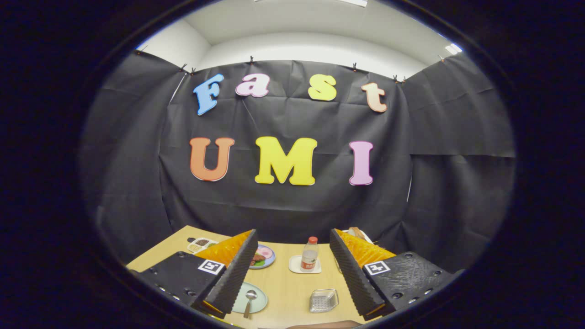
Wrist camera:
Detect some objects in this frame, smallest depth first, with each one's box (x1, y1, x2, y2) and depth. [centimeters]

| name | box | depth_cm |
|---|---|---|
| plastic bottle | [301, 236, 318, 272] | 43.3 |
| white tray | [289, 255, 321, 274] | 53.5 |
| orange letter | [361, 82, 387, 112] | 80.4 |
| blue letter | [193, 74, 224, 116] | 80.8 |
| orange letter | [190, 138, 234, 181] | 81.5 |
| pink letter | [235, 74, 270, 97] | 82.2 |
| yellow letter | [308, 74, 336, 101] | 82.9 |
| pink letter | [349, 141, 373, 186] | 83.0 |
| yellow letter | [255, 136, 317, 186] | 84.2 |

